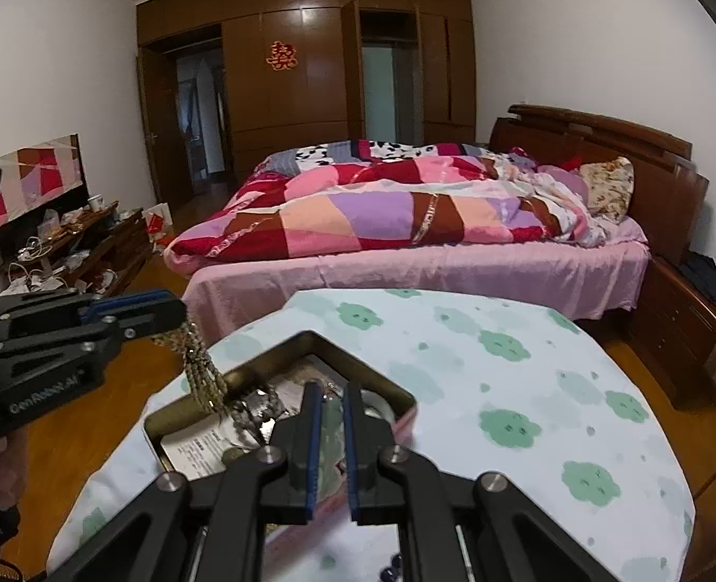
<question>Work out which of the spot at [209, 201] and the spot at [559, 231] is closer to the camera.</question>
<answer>spot at [559, 231]</answer>
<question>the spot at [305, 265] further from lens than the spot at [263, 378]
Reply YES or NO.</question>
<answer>YES</answer>
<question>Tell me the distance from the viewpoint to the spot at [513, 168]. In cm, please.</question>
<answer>150.0</answer>
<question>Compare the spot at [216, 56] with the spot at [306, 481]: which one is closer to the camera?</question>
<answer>spot at [306, 481]</answer>
